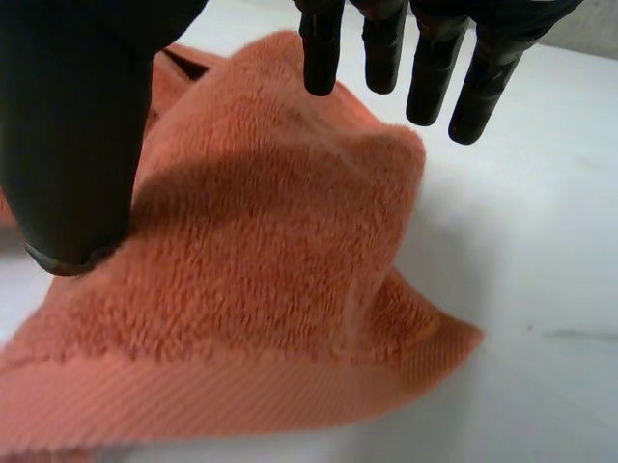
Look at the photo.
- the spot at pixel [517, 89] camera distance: 370 mm.
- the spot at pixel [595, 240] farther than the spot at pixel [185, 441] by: 82 mm.
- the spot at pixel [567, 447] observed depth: 120 mm.
